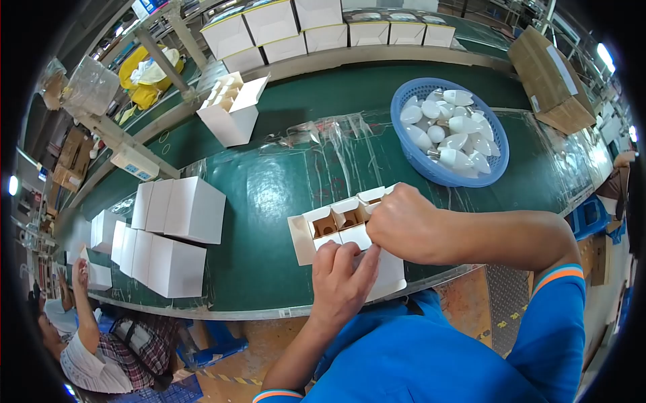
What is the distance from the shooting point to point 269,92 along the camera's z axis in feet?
1.886

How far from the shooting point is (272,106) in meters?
0.595

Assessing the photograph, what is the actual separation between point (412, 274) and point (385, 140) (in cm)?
30.1

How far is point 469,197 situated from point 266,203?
456 mm

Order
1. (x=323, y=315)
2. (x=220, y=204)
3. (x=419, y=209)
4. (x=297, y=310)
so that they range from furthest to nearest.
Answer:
(x=220, y=204) → (x=297, y=310) → (x=323, y=315) → (x=419, y=209)

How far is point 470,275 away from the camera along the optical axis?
99.5cm

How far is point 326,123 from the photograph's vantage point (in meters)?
0.477

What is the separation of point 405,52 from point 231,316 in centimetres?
91.4

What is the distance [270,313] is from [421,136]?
0.460 m

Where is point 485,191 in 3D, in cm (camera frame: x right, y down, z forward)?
(38.4, -3.4, 39.8)

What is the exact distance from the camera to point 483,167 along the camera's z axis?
1.085 feet

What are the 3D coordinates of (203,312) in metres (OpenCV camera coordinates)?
(-0.289, 0.248, 0.367)

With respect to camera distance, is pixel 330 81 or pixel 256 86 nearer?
pixel 256 86

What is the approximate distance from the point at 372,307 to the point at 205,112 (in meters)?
0.554

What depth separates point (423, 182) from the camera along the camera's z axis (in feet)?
1.365

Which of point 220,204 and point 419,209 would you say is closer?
point 419,209

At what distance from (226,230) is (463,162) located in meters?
0.525

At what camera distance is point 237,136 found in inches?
17.68

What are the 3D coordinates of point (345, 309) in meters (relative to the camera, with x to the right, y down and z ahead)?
(0.022, 0.132, 0.238)

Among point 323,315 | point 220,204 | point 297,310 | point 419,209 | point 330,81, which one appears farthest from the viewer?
point 330,81

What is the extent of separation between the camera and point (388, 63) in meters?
0.581

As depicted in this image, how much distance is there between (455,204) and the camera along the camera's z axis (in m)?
0.393

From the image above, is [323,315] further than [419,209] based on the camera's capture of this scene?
Yes
